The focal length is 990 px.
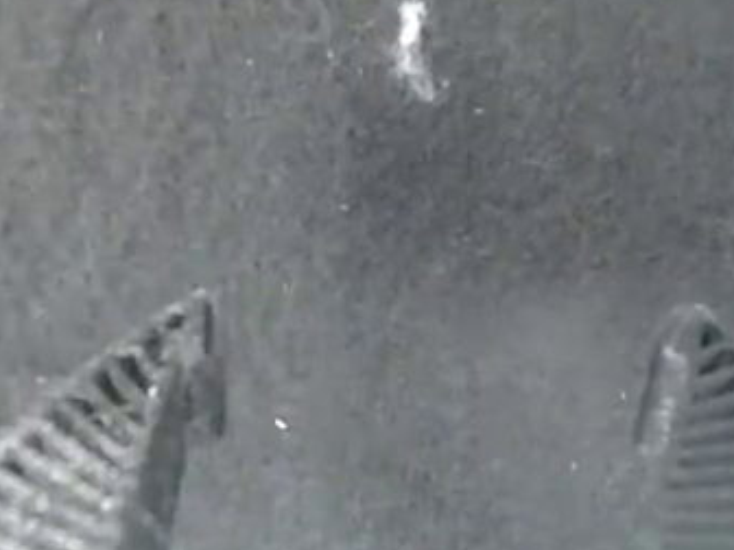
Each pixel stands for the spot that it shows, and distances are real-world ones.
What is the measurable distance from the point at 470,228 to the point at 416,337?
0.062 ft

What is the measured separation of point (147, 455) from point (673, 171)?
89 mm

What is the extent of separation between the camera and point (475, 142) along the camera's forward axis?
5.81 inches

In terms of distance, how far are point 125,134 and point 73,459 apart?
60mm

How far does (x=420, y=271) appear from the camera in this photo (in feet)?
0.50

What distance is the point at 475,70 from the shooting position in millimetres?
145

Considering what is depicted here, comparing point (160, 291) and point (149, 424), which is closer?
point (149, 424)

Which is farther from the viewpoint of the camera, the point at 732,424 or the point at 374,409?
the point at 374,409

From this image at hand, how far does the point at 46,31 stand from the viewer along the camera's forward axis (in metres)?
0.14

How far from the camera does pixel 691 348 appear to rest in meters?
0.12

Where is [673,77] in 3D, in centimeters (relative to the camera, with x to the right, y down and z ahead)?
(4.5, -2.9, 14.7)

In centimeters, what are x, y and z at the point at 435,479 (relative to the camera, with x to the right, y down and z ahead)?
(1.1, 3.2, 16.0)

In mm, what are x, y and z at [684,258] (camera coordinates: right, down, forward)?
(47, -3, 153)

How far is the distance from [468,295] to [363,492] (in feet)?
0.12

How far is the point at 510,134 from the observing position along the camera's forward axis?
14.7cm

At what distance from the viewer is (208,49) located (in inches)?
5.59

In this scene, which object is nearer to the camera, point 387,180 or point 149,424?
point 149,424

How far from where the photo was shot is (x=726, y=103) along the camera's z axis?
0.485ft

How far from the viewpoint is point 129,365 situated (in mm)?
114

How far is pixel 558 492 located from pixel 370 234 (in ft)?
0.17

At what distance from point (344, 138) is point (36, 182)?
4.7 cm
